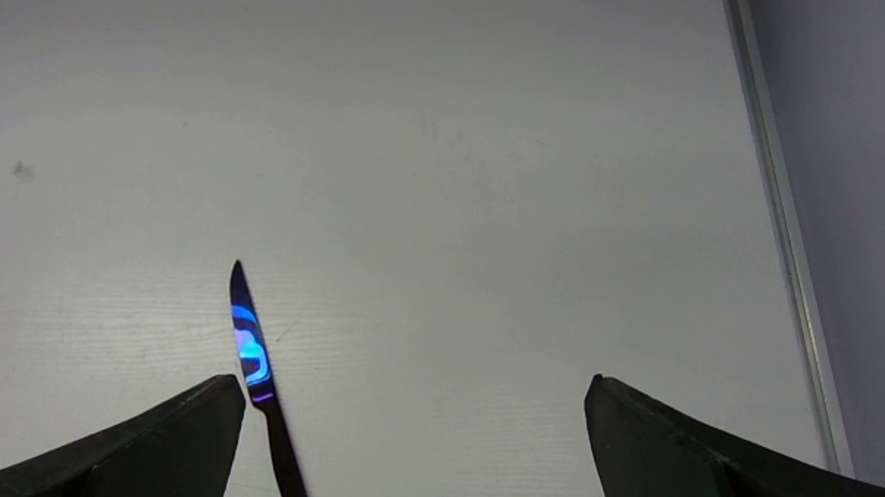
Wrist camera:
Straight-line range from the fingertips to the dark blue serrated knife located at (x=253, y=350): 30.2 cm.
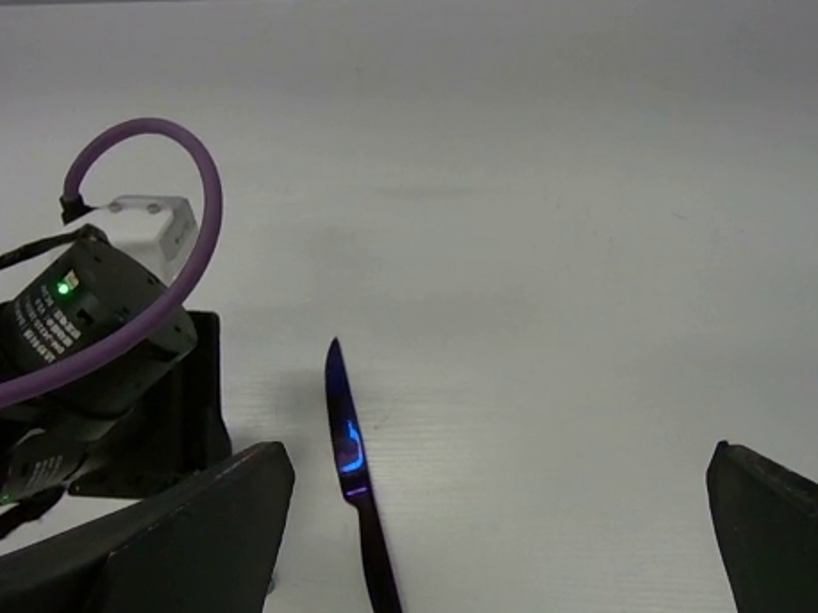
Straight-line range from the fingertips to the dark blue serrated knife located at (x=350, y=461): 32.0 cm.
